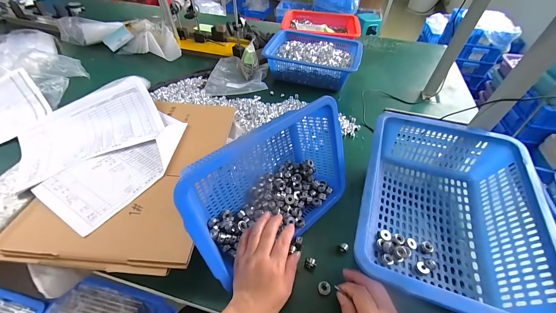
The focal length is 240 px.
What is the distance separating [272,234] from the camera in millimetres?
380

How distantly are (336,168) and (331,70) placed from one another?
0.395 metres

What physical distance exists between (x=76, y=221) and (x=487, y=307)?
1.932 ft

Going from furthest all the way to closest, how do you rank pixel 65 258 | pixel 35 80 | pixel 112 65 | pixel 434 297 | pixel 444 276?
pixel 112 65 > pixel 35 80 > pixel 444 276 > pixel 65 258 > pixel 434 297

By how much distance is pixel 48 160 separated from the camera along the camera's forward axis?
50.2 centimetres

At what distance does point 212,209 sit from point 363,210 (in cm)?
25.7

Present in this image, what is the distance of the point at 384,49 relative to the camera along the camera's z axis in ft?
3.523

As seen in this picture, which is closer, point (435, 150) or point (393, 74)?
point (435, 150)

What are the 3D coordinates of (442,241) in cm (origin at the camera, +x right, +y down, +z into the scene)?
(31.5, 16.2, 45.9)

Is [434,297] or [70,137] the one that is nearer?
[434,297]

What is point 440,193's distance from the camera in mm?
521

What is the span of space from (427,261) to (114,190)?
0.569 meters

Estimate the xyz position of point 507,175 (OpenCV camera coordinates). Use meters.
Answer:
(0.435, 0.035, 0.456)

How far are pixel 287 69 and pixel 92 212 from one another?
2.112ft

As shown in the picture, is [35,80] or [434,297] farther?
[35,80]

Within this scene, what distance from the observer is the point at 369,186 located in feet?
1.332

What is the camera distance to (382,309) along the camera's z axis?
0.320 meters

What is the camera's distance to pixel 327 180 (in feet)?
1.678

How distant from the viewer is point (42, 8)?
3.424ft

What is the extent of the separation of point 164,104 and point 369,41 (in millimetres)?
953

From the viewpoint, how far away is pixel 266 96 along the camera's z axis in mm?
765

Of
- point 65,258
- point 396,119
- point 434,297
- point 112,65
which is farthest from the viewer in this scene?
point 112,65

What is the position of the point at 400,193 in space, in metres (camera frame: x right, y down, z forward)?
(0.269, 0.082, 0.528)
